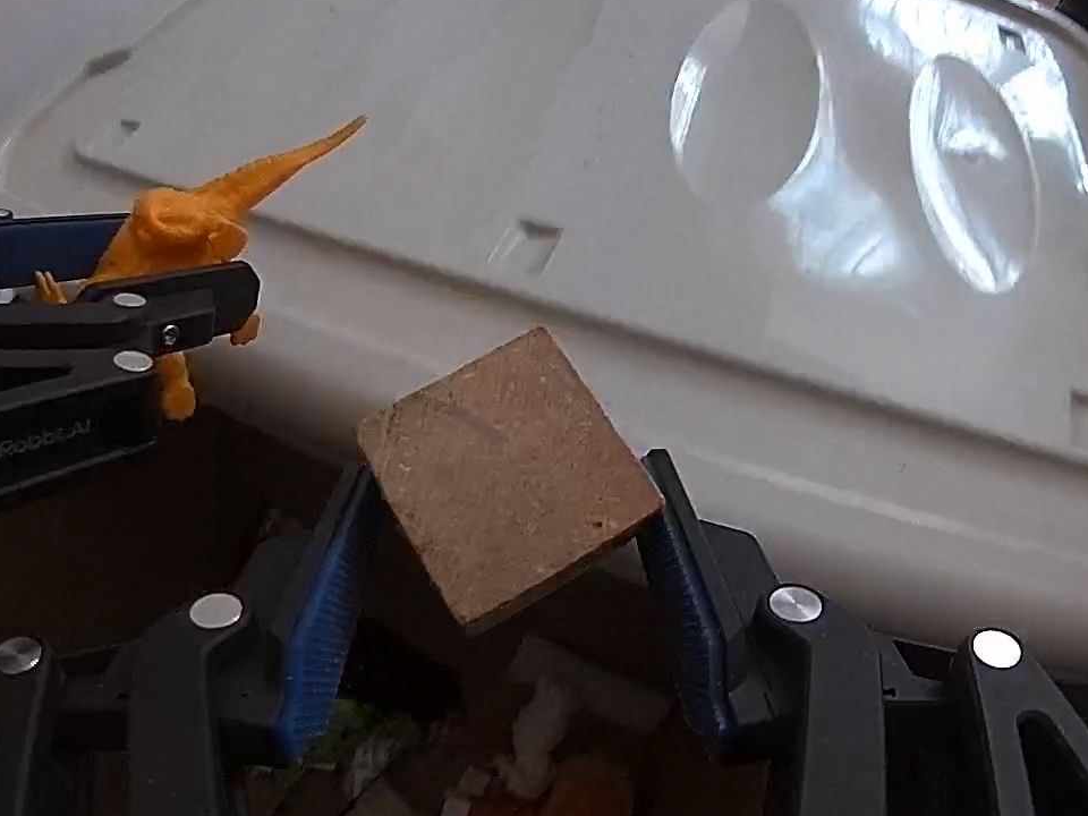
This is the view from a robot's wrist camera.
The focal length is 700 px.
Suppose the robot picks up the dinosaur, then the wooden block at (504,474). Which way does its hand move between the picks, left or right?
right
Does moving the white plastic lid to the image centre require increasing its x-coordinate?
no
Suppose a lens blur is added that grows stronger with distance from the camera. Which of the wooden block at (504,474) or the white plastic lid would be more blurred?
the white plastic lid
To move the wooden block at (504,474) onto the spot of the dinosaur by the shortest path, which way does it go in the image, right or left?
left
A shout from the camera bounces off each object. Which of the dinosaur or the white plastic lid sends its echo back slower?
the white plastic lid
